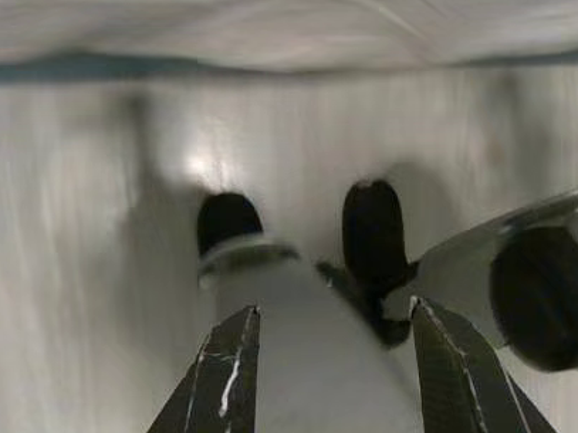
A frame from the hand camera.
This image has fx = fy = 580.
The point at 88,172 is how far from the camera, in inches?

22.7 inches

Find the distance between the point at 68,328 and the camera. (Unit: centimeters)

58.0 centimeters

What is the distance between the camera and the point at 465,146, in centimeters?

66.0 centimeters

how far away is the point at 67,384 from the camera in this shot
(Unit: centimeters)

58.3 centimeters

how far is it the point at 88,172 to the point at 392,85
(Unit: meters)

0.336 meters

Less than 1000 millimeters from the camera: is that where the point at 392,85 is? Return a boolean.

true

